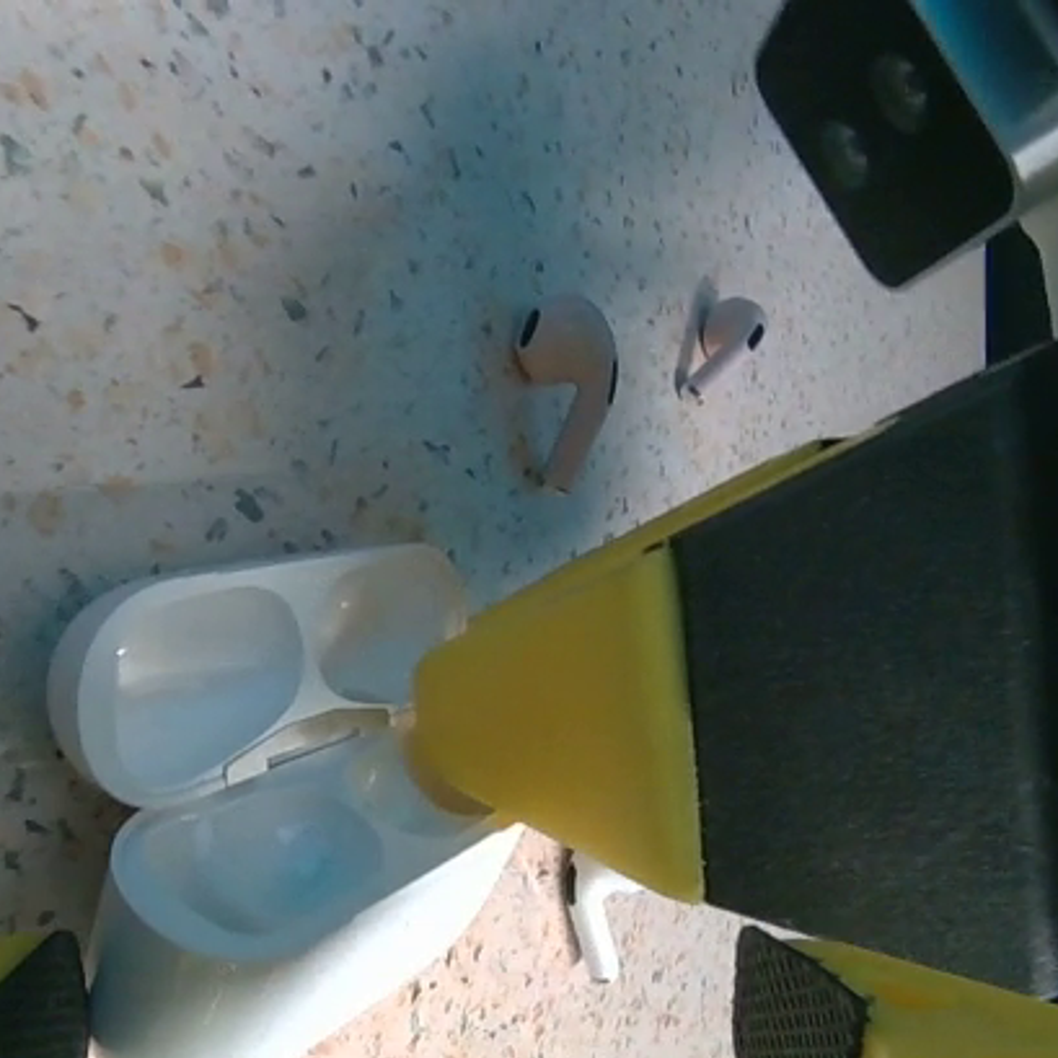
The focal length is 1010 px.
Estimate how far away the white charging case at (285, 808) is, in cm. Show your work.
Actual size ≈ 5.0 cm
Edges: (251, 564), (319, 1040)
Size in the image = √((319 − 251)² + (1040 − 564)²) = 481 px
Distance = focal length × actual size ÷ size in the image = 1010 × 5.0 ÷ 481 = 10.5 cm
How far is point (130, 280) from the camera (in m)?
0.11
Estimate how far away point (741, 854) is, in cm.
9.9
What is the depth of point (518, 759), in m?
0.11
